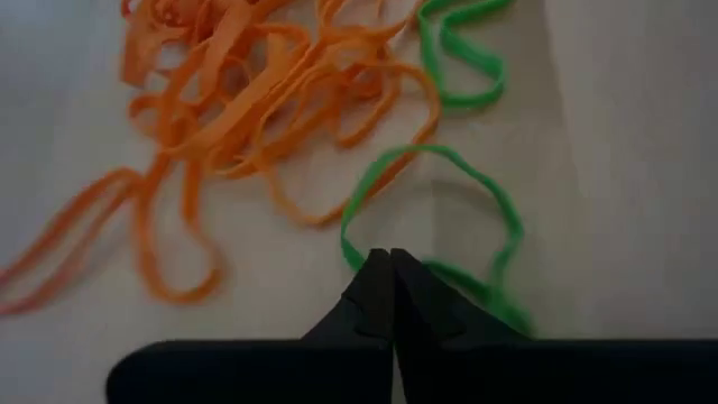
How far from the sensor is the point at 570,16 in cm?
13.1

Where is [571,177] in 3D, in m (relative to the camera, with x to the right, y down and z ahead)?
(0.065, -0.009, 0.112)

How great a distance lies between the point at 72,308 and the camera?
0.133m

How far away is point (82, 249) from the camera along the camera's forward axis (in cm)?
14.1

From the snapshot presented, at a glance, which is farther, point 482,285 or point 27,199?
point 27,199

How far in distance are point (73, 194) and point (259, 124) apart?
0.090 metres

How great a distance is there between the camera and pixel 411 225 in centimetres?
11.8

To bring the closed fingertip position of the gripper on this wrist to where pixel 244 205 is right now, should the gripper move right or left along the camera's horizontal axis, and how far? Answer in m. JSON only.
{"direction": "left", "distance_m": 0.053}

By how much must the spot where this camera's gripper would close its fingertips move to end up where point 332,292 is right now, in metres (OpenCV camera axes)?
(-0.019, 0.008, 0.006)

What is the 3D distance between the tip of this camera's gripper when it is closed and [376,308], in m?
0.040

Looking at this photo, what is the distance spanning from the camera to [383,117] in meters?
0.133

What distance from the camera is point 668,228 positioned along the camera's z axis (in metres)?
0.102

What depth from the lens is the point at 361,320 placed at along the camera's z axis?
0.065 metres

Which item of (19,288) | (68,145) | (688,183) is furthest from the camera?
(68,145)

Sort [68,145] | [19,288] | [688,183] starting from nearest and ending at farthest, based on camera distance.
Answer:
[688,183] < [19,288] < [68,145]

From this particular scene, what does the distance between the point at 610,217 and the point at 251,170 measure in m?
0.119

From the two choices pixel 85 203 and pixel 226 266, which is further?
pixel 85 203

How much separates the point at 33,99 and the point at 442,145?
0.200m

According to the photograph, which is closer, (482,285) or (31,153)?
(482,285)

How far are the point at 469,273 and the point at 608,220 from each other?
43mm

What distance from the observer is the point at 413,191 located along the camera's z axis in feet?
0.398

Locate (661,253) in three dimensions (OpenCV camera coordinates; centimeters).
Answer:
(8.4, 1.3, 10.0)

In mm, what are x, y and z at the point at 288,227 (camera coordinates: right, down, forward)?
(-25, 8, 126)

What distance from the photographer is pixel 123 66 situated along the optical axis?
156 millimetres

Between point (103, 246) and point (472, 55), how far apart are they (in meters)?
0.158

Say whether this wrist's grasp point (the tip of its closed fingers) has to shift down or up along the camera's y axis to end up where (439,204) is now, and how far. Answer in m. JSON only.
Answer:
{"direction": "up", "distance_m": 0.019}

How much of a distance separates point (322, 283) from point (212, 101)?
0.281 ft
